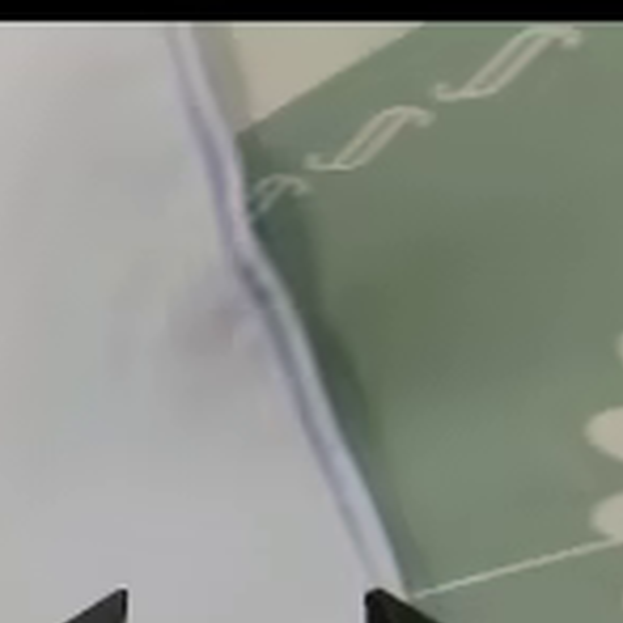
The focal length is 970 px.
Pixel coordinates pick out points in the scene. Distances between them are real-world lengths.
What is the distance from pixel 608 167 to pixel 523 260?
2.7cm

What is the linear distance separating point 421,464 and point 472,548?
26mm

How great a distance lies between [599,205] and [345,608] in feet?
0.42

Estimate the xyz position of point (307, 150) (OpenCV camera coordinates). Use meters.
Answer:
(-0.001, -0.042, 0.263)

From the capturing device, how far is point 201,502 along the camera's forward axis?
29.0cm

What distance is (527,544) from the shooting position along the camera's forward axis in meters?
0.24

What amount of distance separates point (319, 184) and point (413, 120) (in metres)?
0.03

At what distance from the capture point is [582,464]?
0.24 metres

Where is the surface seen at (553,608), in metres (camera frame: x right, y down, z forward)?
(0.061, 0.075, 0.243)

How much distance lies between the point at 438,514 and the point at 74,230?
14.1 cm

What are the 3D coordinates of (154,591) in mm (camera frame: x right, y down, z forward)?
(-50, 90, 302)

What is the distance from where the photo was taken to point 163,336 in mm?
291

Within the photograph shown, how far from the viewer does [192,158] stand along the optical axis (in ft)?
0.92

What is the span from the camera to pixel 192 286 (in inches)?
11.19

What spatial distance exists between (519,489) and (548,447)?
14mm

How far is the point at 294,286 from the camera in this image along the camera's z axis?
0.27m

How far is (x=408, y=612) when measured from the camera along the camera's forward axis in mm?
178

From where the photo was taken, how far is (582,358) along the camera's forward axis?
0.23m
